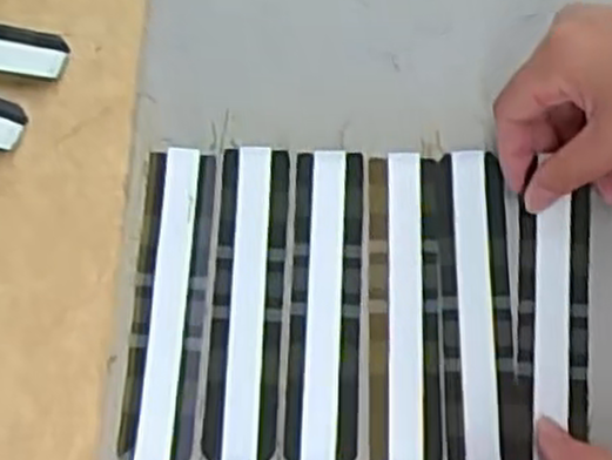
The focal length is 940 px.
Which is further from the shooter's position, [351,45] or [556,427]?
[351,45]

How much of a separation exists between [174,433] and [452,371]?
0.12 metres

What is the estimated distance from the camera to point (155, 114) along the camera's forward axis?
44.5 cm

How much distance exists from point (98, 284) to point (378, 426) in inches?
5.53

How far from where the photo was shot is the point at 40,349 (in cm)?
42.6

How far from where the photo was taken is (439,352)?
41.8 cm

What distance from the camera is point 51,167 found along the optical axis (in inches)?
17.57

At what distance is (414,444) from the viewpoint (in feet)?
1.34

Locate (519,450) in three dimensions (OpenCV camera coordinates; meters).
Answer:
(0.092, 0.094, 0.409)

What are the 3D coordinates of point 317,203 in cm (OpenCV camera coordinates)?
(0.6, -1.2, 43.8)

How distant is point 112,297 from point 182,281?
0.03 metres

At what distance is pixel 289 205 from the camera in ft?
1.44

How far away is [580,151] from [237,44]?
172 millimetres

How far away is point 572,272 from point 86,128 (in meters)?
0.24

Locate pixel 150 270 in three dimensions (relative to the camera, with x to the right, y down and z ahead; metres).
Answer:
(-0.070, 0.018, 0.433)

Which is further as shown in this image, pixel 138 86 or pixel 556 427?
pixel 138 86

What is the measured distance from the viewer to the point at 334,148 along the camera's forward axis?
1.449 ft

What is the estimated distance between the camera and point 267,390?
0.42 meters

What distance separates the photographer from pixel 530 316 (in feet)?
1.38

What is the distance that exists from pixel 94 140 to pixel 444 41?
17.5 cm
